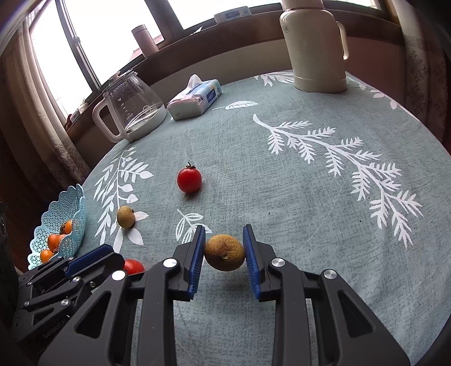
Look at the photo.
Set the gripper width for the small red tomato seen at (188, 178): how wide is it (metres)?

0.03m

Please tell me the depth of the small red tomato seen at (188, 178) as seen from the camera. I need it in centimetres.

19cm

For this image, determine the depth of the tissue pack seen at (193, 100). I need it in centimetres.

34cm

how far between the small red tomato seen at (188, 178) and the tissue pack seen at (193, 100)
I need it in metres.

0.23m

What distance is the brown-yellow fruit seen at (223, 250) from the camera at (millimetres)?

106mm

